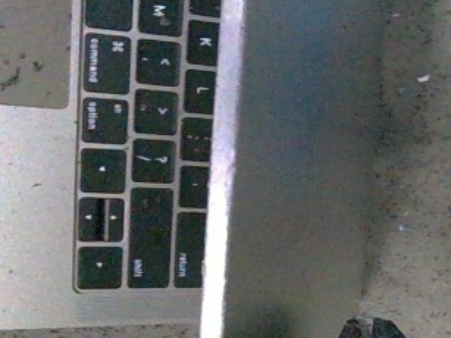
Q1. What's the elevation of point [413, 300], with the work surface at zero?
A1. around 0 millimetres

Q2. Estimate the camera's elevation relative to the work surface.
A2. around 245 millimetres

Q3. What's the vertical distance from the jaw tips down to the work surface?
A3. around 158 millimetres

